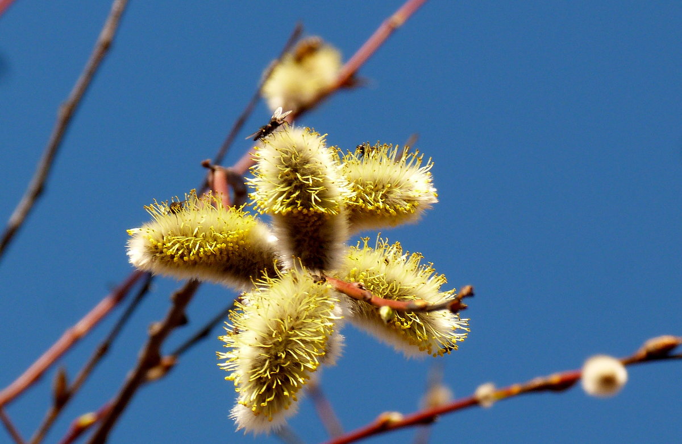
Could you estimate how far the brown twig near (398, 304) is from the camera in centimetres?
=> 16.6
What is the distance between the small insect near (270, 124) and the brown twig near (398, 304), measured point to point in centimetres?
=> 4.5
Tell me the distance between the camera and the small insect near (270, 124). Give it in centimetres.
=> 18.6
